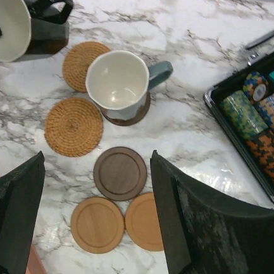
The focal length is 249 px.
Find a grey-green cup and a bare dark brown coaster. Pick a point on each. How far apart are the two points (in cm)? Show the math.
Grey-green cup: at (121, 86), depth: about 35.5 cm
Bare dark brown coaster: at (120, 173), depth: about 41.5 cm
Gap across the image: about 13.4 cm
Depth gap = 41.5 - 35.5 = 6.0 cm
Straight-line distance = sqrt(gap across the image^2 + depth gap^2) = sqrt(13.4^2 + 6.0^2) = 14.7 cm
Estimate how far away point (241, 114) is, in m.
0.36
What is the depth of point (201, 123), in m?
0.41
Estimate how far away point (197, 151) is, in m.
0.41
